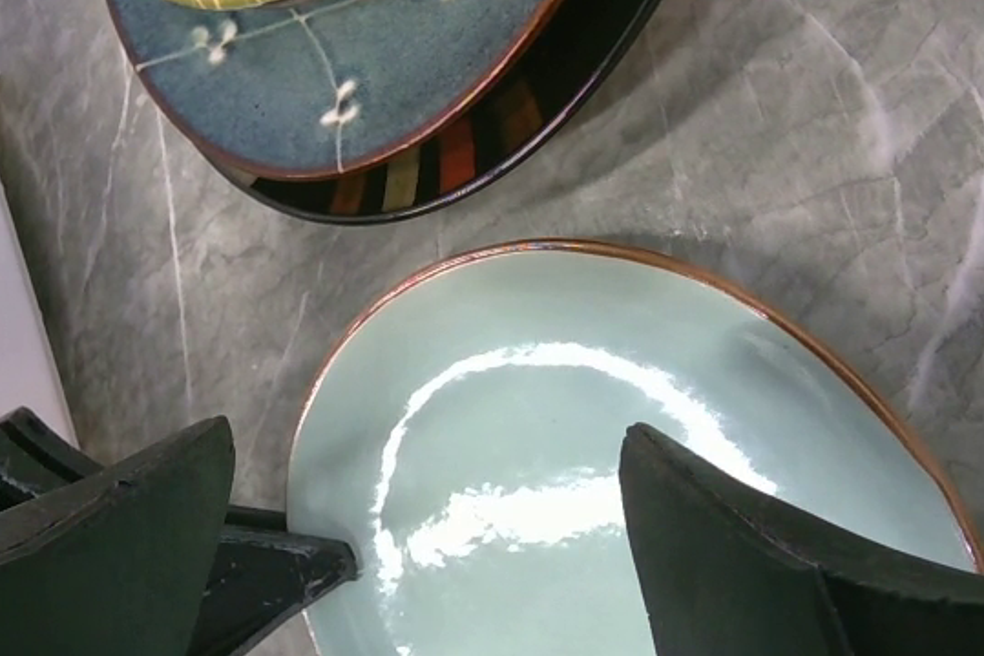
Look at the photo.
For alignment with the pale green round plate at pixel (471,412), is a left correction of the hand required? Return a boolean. False
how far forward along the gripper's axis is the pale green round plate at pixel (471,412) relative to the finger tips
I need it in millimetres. 46 millimetres from the fingertips.
